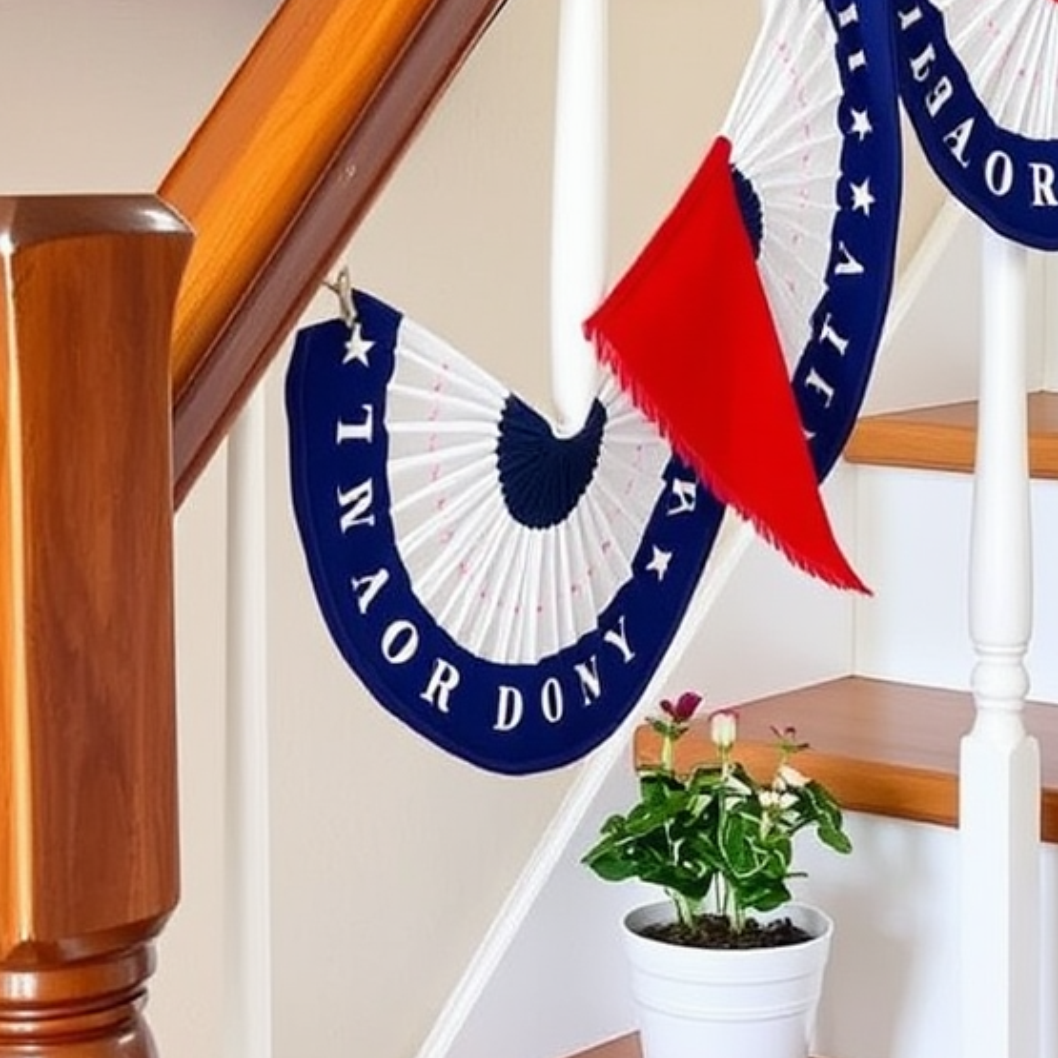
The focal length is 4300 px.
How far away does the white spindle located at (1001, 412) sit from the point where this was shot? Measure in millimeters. 2019
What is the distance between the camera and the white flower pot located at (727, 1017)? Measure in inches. 83.1
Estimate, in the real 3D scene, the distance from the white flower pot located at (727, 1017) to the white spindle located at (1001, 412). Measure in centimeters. 33.5
